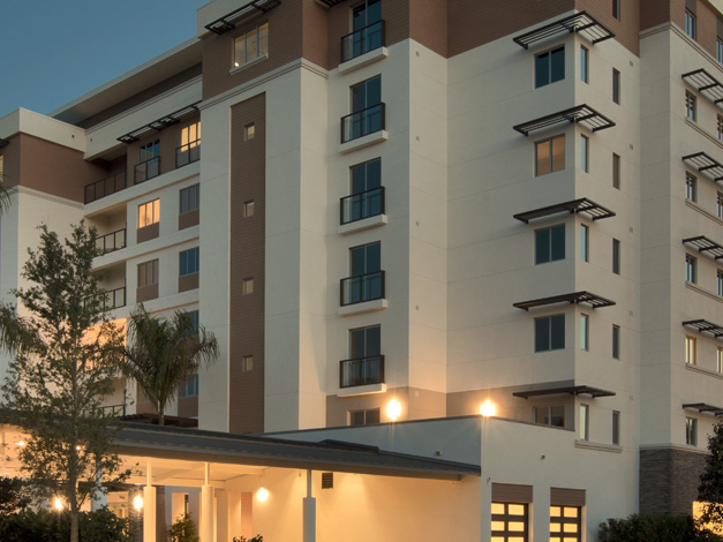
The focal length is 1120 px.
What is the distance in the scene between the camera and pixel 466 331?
4217 centimetres

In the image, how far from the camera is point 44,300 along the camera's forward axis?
20.4 metres

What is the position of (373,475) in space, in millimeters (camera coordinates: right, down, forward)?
(363, 6700, 36903)

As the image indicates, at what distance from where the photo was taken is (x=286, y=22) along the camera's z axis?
146 feet

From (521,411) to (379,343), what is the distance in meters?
5.65

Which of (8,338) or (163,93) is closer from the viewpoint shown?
(8,338)

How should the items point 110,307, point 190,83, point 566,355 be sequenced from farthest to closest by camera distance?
point 190,83
point 566,355
point 110,307

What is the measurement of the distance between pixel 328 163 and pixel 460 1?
8.13 metres

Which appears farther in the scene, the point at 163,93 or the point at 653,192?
the point at 163,93

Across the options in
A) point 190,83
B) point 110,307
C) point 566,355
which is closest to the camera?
point 110,307

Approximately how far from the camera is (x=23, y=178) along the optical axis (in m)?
55.1

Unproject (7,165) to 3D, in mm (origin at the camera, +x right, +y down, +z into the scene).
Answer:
(-17893, -5340, 55692)

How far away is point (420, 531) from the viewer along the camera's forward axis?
119 feet

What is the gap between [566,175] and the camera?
3972 centimetres

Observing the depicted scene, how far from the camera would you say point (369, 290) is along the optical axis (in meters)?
42.0

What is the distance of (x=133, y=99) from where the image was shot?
5735 cm

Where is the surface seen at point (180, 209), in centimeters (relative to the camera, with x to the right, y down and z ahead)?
(-821, -280, 5043)

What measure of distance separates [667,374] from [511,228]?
784cm

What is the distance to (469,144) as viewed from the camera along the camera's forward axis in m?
43.0

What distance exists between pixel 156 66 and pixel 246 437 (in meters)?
26.0

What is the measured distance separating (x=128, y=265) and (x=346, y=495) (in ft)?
64.0

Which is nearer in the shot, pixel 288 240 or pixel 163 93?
pixel 288 240

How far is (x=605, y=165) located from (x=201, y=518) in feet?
63.7
